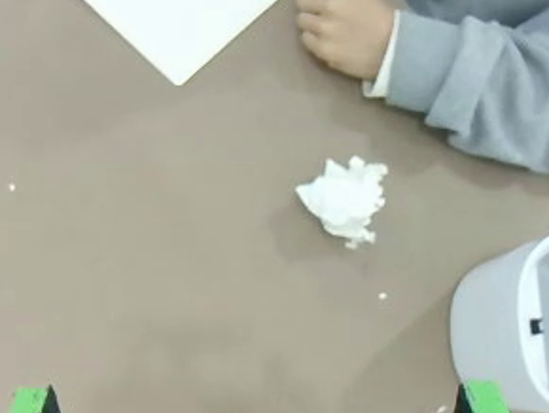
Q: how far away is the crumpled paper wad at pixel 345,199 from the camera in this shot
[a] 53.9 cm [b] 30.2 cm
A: a
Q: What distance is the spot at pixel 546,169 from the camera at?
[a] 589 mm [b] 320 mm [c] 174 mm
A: a
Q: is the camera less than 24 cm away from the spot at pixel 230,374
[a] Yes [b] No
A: b
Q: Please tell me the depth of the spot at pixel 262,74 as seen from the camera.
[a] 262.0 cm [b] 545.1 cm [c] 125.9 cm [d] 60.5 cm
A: d
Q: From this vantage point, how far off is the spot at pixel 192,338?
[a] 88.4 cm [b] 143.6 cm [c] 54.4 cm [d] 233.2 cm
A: c
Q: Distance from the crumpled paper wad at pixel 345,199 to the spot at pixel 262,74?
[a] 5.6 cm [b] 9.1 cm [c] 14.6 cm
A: c
